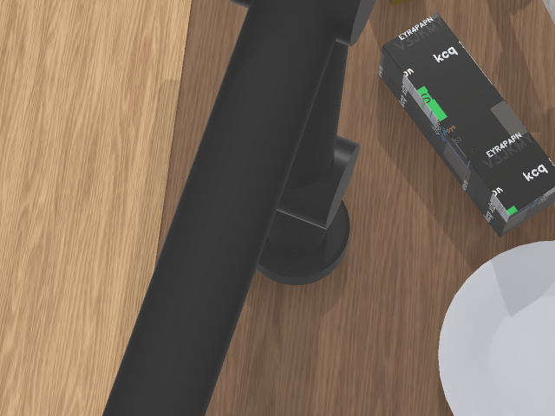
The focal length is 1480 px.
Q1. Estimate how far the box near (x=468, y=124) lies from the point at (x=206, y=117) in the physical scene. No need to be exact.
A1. Approximately 0.3m.

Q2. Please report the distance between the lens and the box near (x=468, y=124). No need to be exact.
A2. Approximately 1.4m.

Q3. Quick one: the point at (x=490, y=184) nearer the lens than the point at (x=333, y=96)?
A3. No.

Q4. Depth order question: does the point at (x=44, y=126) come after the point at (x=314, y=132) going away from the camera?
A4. Yes.

